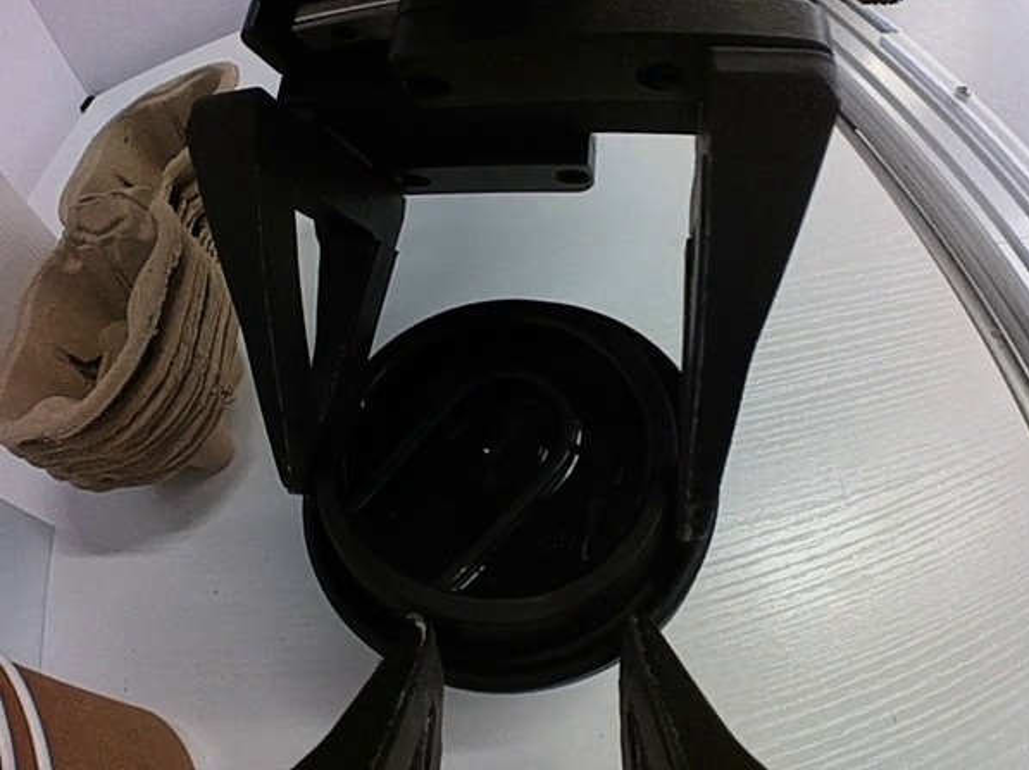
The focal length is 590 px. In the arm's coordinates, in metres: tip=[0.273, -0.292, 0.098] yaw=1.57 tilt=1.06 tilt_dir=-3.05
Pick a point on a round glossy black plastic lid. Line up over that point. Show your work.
Round glossy black plastic lid: pixel (492, 502)
Where the gripper would land: (534, 649)
Offset right in the picture ≈ -0.007 m
Offset up in the picture ≈ 0.027 m
Picture right, in the arm's axes = (cos(yaw), sin(yaw)) = (cos(1.57), sin(1.57)) = (0.001, 1.000)
Picture up, in the arm's axes = (-sin(yaw), cos(yaw)) = (-1.000, 0.001)
Move = offset right × picture right + offset up × picture up = -0.007 × (0.001, 1.000) + 0.027 × (-1.000, 0.001) = (-0.027, -0.007) m
Goal = tip + move = (0.273, -0.292) + (-0.027, -0.007) = (0.246, -0.299) m
Length of the move = √((-0.027)² + (-0.007)²) = 0.028 m
Lined up before the move (within 0.02 m)? 0.028 ≥ 0.02, so no
